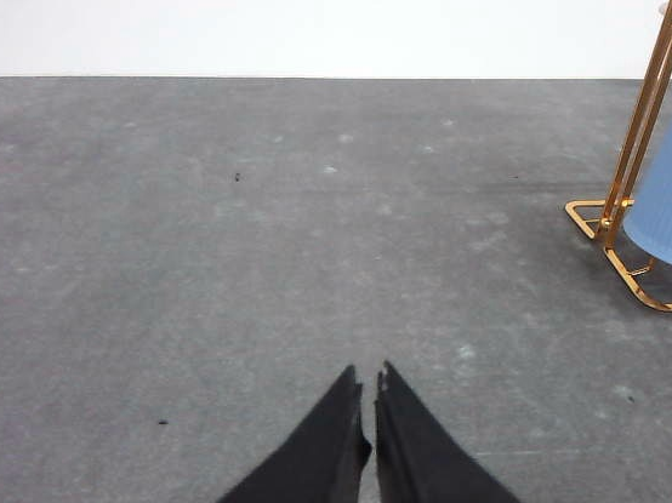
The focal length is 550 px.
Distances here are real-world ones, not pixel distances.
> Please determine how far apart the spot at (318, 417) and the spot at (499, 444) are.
17.0 centimeters
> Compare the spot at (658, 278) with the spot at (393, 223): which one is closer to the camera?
The spot at (658, 278)
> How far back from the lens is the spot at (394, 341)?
29.6 centimeters
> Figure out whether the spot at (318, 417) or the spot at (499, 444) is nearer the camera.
The spot at (318, 417)
